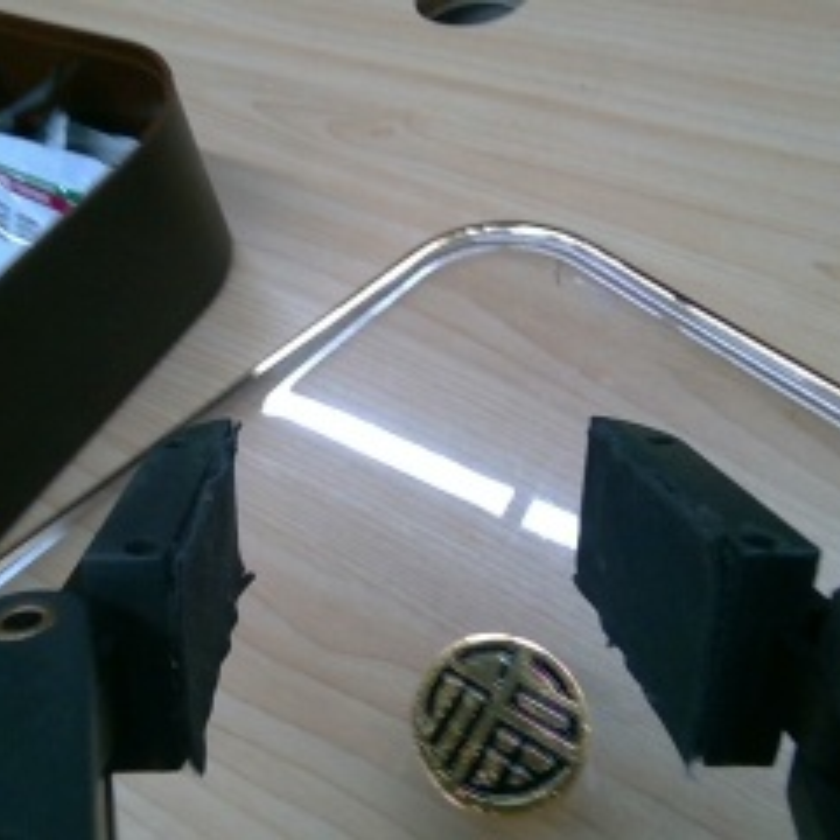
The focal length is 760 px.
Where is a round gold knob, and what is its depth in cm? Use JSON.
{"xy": [498, 719], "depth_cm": 14.1}
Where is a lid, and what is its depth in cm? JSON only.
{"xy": [656, 404], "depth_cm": 20.7}
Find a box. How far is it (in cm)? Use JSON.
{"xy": [43, 369], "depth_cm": 20.5}
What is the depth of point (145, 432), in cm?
23.1
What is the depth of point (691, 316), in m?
0.220
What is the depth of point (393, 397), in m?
0.223
